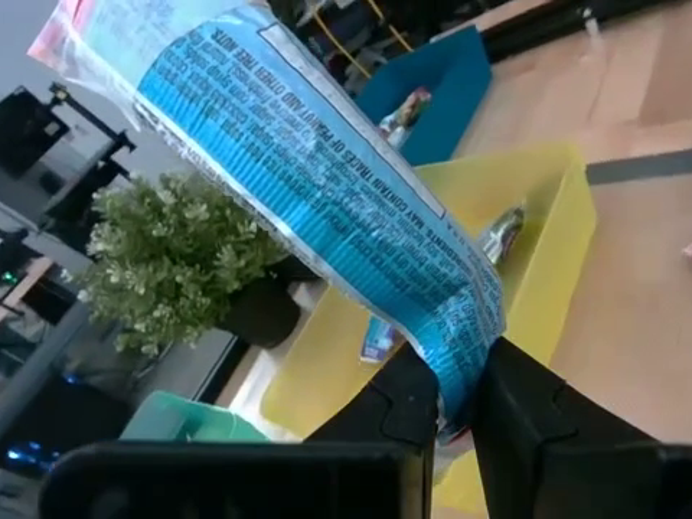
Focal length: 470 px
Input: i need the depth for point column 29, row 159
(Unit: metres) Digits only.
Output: 3.35
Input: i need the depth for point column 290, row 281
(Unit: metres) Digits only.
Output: 0.57
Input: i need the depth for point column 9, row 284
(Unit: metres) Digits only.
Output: 3.35
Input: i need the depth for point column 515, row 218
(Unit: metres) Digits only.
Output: 0.36
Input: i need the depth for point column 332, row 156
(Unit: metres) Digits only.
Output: 0.08
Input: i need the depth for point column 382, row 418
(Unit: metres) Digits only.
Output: 0.06
